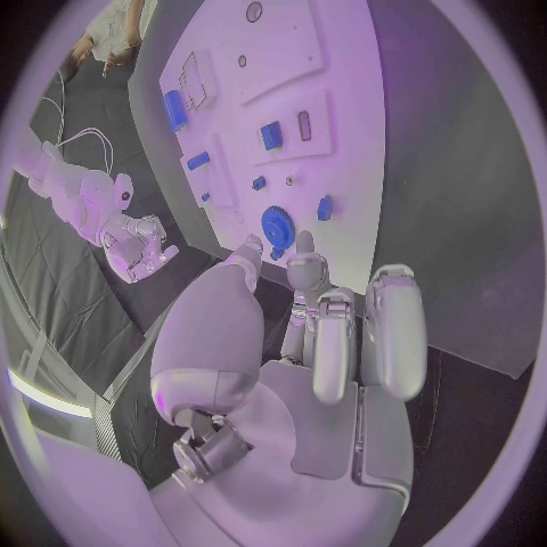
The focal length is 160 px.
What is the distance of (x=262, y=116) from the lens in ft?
0.48

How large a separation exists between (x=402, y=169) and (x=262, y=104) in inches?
6.28

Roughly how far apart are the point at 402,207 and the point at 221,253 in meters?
0.44

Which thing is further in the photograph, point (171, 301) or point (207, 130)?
point (171, 301)

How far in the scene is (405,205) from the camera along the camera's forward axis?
0.394ft

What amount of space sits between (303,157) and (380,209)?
95mm

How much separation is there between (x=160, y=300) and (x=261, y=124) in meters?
1.38

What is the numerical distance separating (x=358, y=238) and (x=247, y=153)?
17.4 centimetres

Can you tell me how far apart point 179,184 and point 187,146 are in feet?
0.53

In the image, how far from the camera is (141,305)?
0.94 m

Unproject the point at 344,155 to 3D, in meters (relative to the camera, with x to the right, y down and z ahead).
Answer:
(0.069, -0.095, 0.129)

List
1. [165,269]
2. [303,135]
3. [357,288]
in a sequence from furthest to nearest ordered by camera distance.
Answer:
[165,269]
[357,288]
[303,135]

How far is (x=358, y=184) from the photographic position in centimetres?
13.7

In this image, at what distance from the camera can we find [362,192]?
0.455ft

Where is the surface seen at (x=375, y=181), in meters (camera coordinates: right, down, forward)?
(0.098, -0.074, 0.124)

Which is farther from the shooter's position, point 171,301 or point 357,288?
point 171,301

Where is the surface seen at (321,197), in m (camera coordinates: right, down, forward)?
(0.055, -0.075, 0.174)

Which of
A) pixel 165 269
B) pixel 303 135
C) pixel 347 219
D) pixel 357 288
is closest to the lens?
pixel 303 135

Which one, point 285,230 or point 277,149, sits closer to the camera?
point 277,149

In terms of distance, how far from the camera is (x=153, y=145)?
352mm

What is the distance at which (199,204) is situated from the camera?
1.108 feet

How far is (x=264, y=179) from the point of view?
0.680 feet

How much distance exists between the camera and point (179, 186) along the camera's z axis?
0.39 meters
